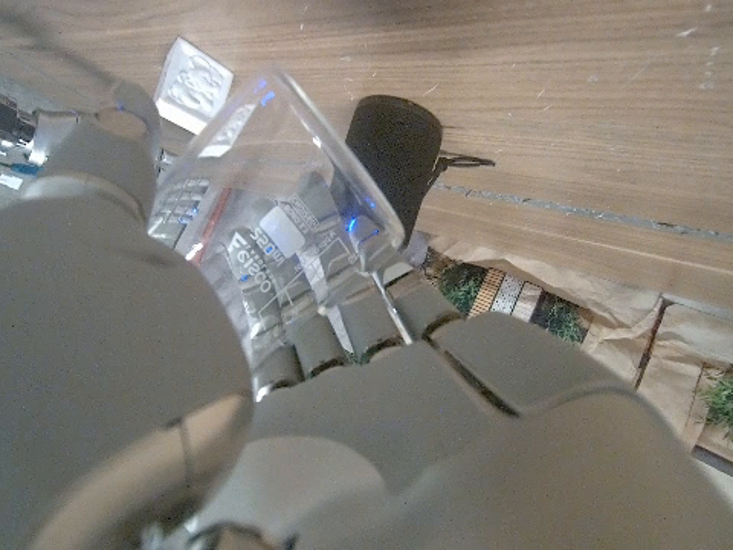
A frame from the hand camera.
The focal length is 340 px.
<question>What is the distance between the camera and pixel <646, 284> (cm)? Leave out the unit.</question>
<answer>55.1</answer>
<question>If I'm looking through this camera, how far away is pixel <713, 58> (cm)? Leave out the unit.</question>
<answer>17.3</answer>
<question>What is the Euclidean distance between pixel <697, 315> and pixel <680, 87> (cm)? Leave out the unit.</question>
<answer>50.8</answer>
